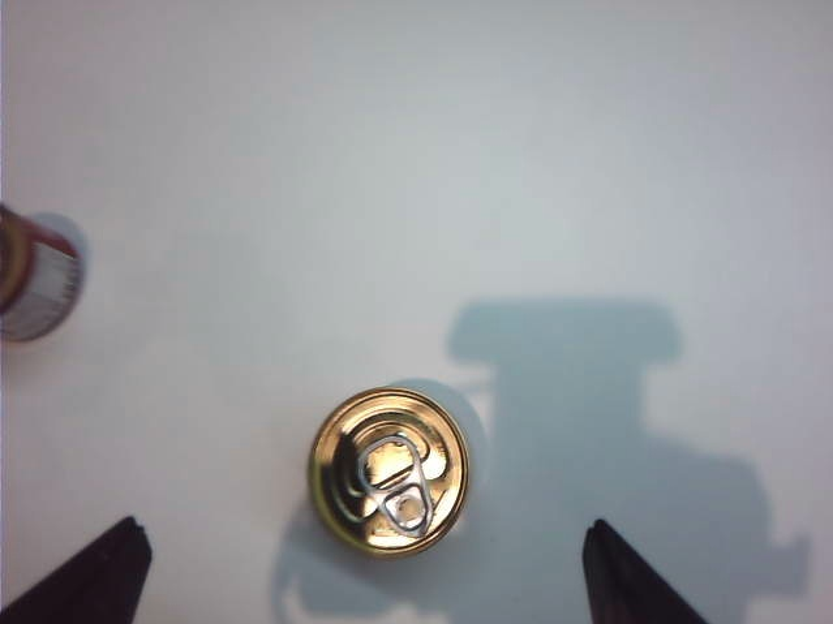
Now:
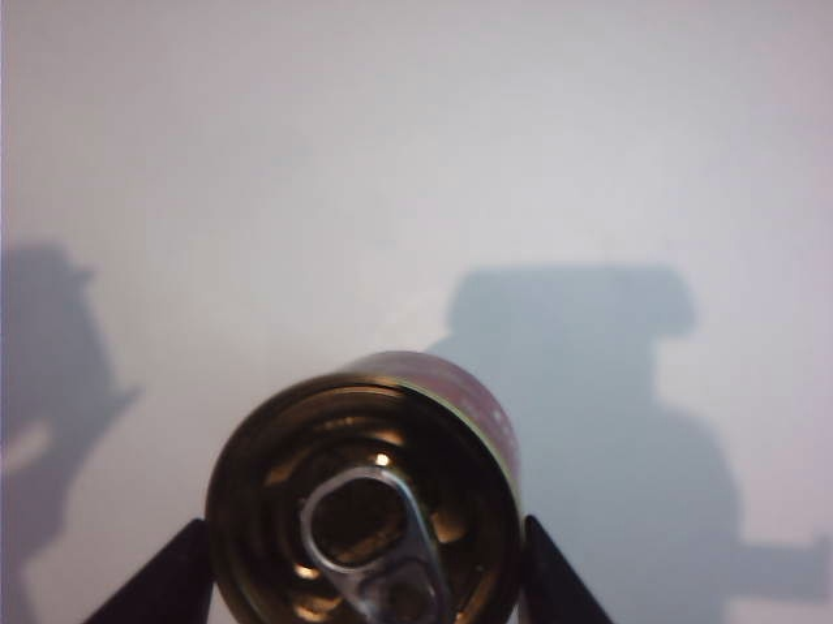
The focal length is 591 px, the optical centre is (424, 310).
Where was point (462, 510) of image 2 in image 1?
moved
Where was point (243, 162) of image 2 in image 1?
out of view
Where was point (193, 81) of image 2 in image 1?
out of view
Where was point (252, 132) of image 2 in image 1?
out of view
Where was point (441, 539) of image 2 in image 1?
moved
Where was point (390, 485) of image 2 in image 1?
moved
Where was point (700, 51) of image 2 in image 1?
out of view
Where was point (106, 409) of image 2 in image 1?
out of view
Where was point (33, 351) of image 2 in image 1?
out of view
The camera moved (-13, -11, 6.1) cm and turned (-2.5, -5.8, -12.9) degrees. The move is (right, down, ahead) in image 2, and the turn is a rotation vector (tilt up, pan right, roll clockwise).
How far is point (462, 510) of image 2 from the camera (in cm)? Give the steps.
Same point in image 1: it moved, so can't triangulate
Depth by eye ≈ 9.7 cm
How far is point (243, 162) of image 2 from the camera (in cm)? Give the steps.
Same point in image 1: out of view, so can't triangulate
Depth by eye ≈ 25.7 cm
